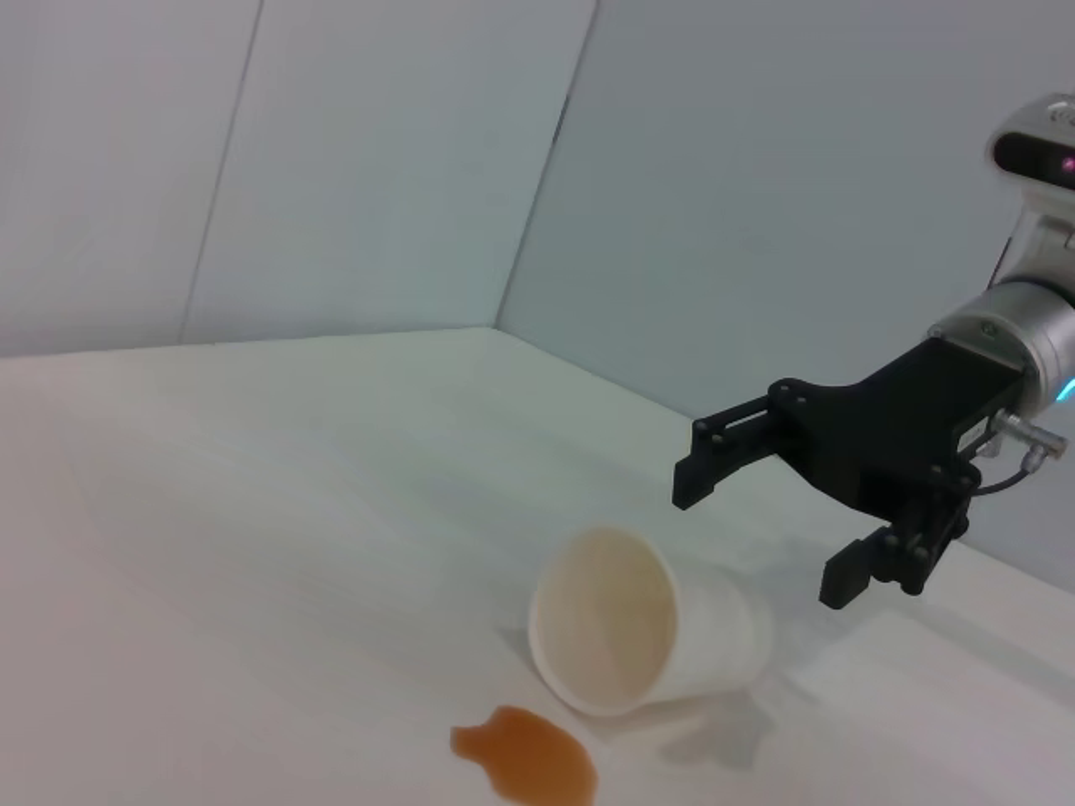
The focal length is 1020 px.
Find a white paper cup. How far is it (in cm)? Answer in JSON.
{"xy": [647, 622], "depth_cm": 40.1}
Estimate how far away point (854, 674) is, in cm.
52.3
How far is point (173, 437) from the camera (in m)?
0.489
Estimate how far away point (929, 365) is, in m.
0.426
